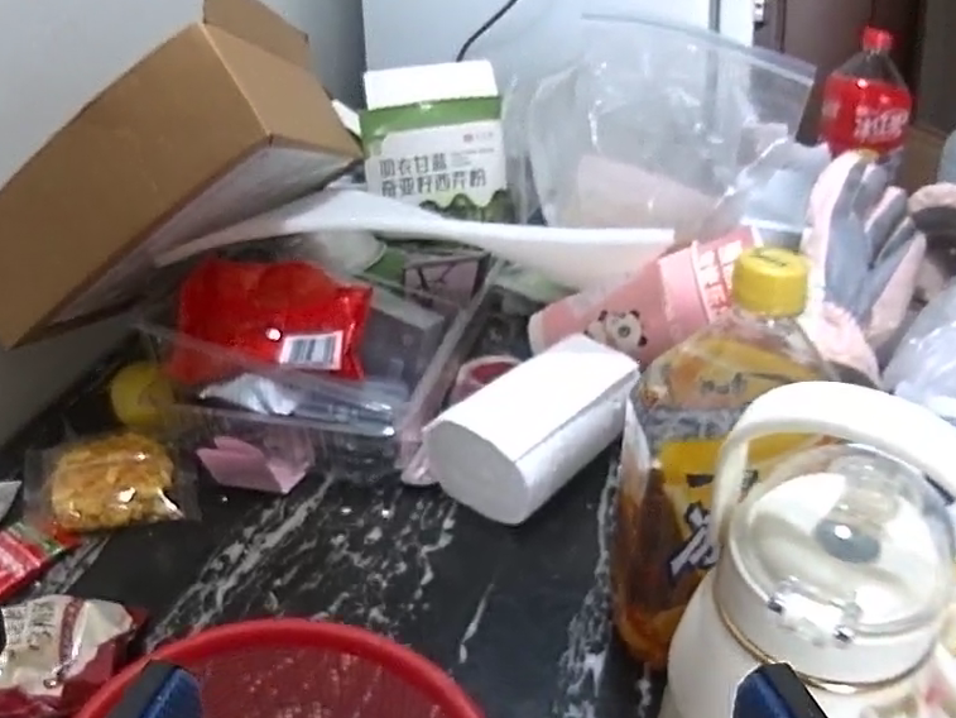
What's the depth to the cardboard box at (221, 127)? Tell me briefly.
393 millimetres.
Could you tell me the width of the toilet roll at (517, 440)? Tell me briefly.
roughly 74 millimetres
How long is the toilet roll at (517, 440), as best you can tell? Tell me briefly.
140 millimetres end to end.
